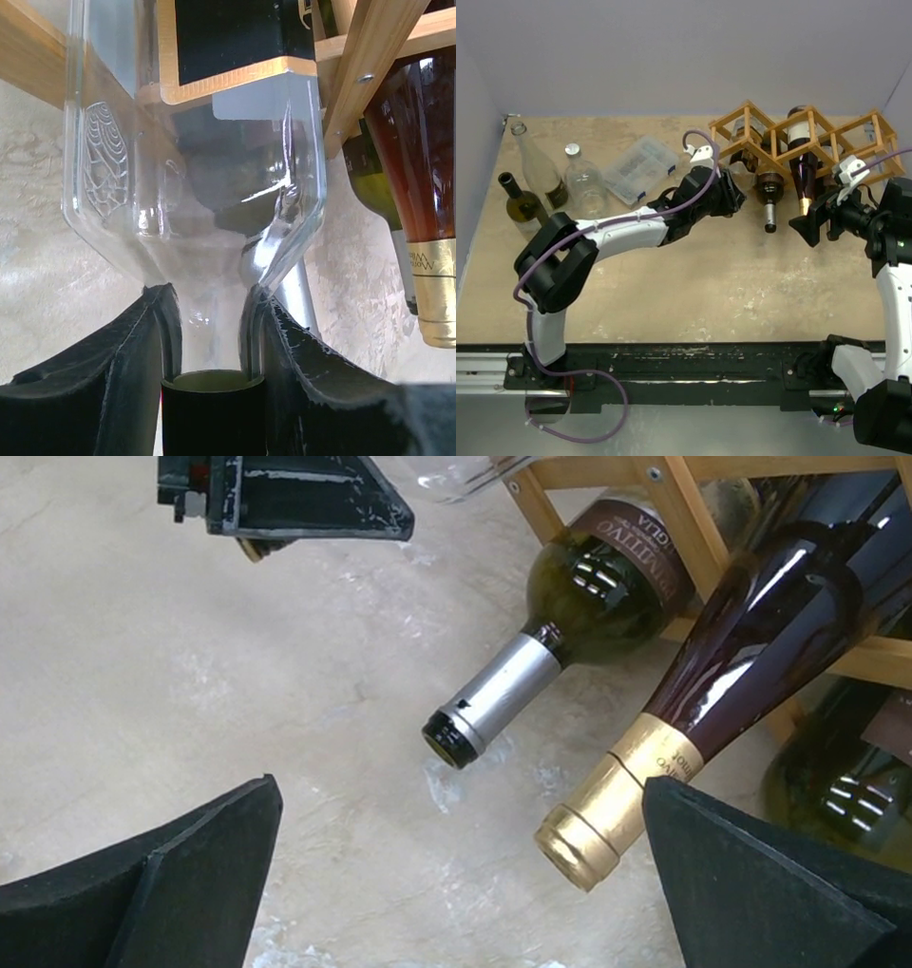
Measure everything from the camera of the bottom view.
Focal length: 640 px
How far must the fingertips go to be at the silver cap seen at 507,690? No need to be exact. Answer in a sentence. The gap from the gripper tips to the silver cap seen at 507,690 is around 6 inches.
